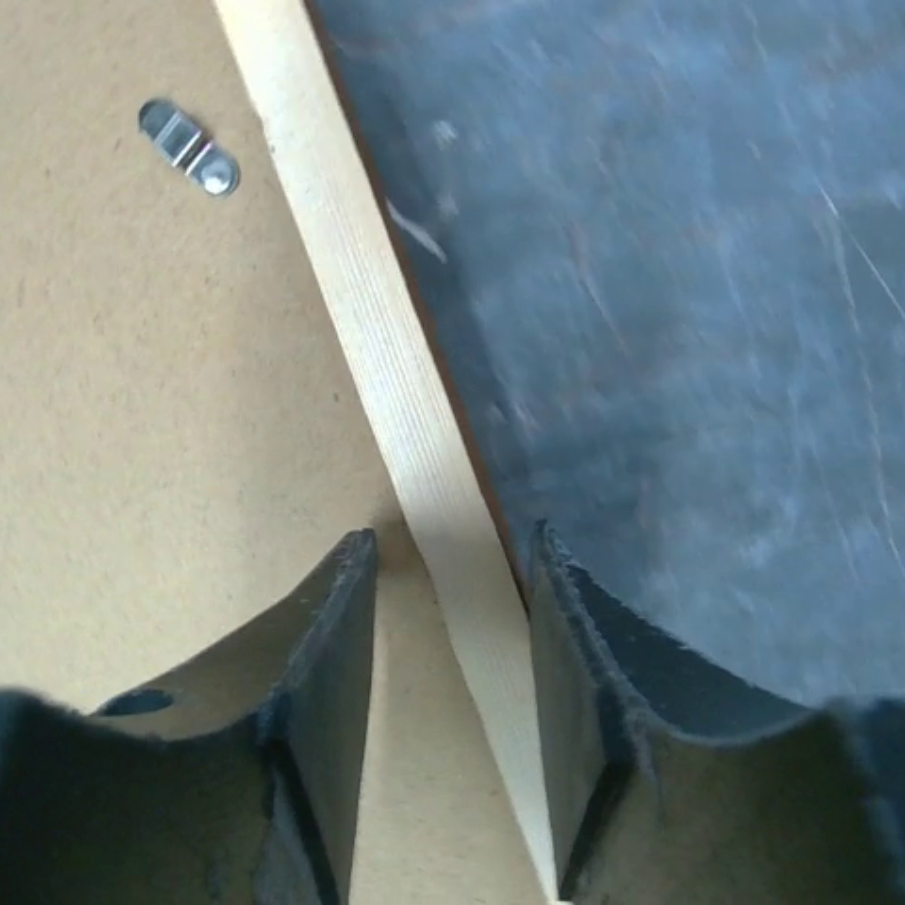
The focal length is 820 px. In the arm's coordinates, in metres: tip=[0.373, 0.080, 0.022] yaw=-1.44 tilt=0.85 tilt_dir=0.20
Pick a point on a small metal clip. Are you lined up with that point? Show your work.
Small metal clip: at (172, 131)
Going straight down, the gripper lands at: (453, 542)
Offset right in the picture ≈ -0.054 m
Offset up in the picture ≈ 0.079 m
Picture right, in the arm's axes = (cos(yaw), sin(yaw)) = (cos(-1.44), sin(-1.44)) = (0.130, -0.991)
Picture up, in the arm's axes = (-sin(yaw), cos(yaw)) = (0.991, 0.130)
Move = offset right × picture right + offset up × picture up = -0.054 × (0.130, -0.991) + 0.079 × (0.991, 0.130) = (0.071, 0.064) m
Goal = tip + move = (0.373, 0.080) + (0.071, 0.064) = (0.444, 0.144) m
Length of the move = √(0.071² + 0.064²) = 0.096 m
Lined up (within 0.02 m)? 0.096 ≥ 0.02, so no
